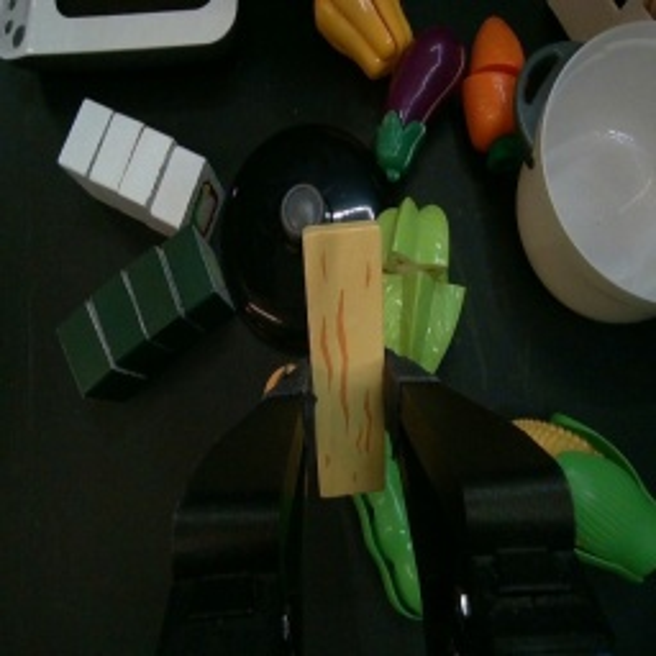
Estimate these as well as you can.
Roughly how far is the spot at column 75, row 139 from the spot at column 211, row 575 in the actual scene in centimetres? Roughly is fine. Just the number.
23
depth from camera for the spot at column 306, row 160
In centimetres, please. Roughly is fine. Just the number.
24
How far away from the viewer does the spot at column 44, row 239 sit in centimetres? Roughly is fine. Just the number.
26
